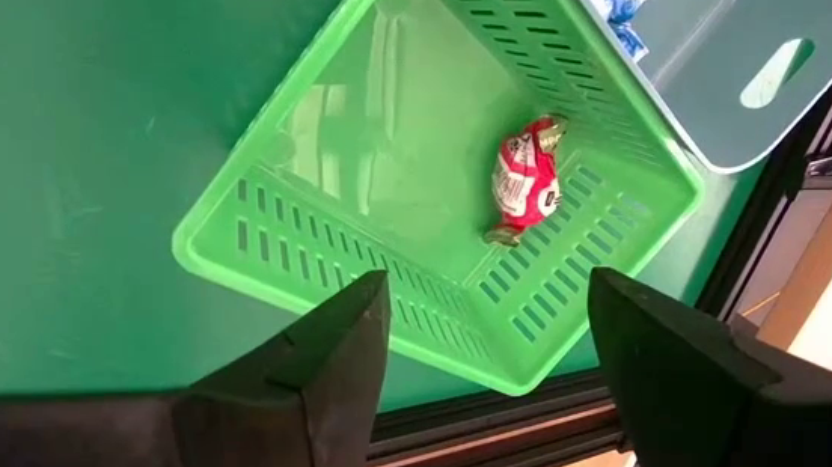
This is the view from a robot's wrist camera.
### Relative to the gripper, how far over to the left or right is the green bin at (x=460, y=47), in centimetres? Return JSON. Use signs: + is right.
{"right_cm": -0.4}

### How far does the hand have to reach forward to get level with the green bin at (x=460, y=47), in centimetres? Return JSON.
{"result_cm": 9.3}

